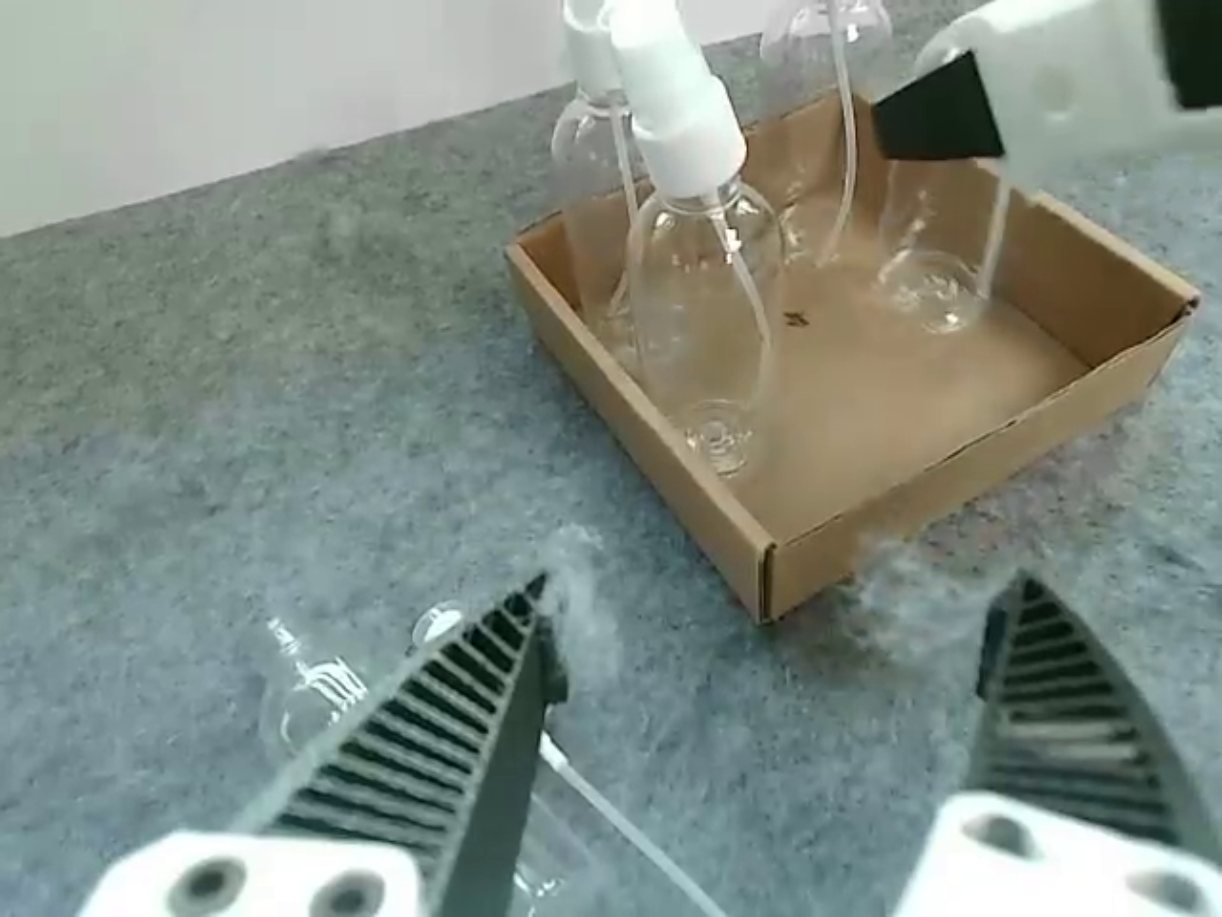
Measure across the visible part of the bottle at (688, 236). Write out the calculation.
True size ≈ 3.8 cm
Edges: (629, 240), (780, 230)
Size in the image = √((780 - 629)² + (240 - 230)²) = 151 px
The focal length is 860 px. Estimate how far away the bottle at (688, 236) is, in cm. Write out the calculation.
Depth = focal length · true size / size in the image = 860 · 3.8 / 151 = 21.6 cm
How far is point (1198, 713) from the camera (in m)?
0.219
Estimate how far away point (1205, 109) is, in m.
0.132
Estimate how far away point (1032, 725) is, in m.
0.091
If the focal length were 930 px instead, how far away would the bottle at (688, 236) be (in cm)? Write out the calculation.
Depth = focal length · true size / size in the image = 930 · 3.8 / 151 = 23.4 cm
